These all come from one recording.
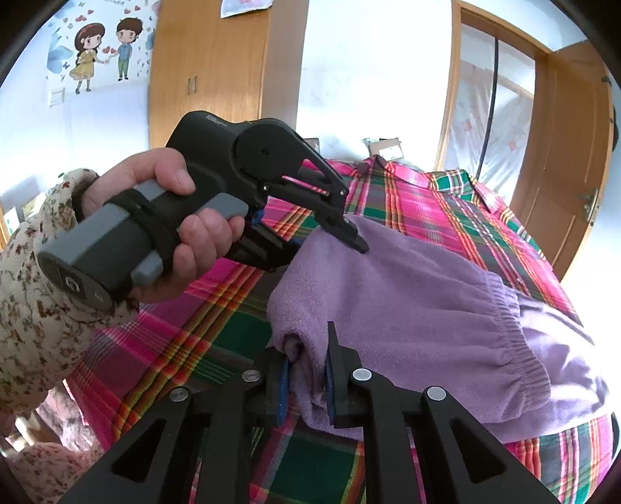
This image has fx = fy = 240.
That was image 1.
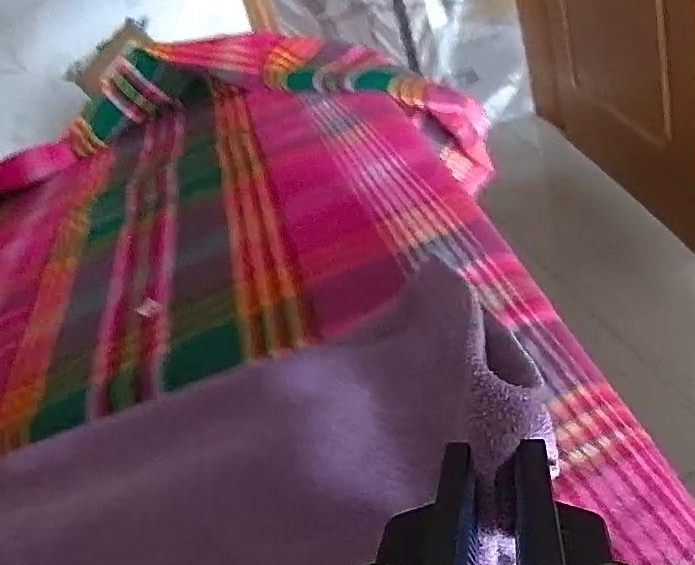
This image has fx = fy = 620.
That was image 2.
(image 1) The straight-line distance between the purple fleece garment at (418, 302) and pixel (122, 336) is 9 in.
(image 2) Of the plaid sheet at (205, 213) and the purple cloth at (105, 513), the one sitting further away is the plaid sheet.
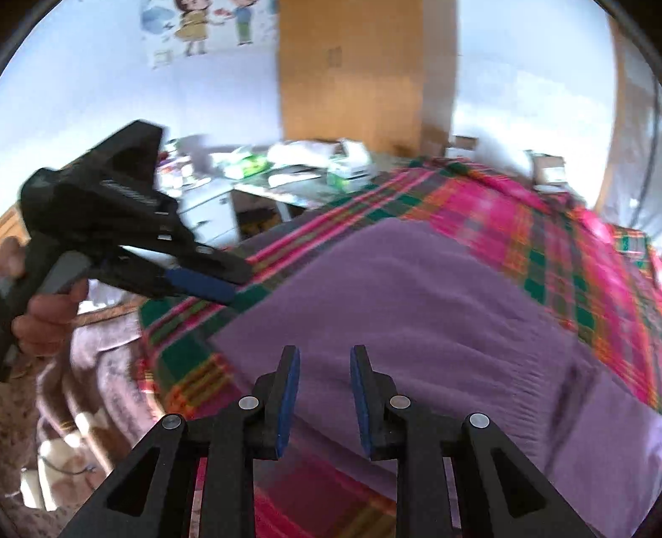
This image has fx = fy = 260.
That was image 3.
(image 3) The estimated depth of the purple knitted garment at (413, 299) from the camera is 7 in.
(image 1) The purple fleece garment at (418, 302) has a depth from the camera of 6 in.
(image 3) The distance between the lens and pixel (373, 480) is 4 in.
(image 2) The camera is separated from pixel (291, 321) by 10 in.
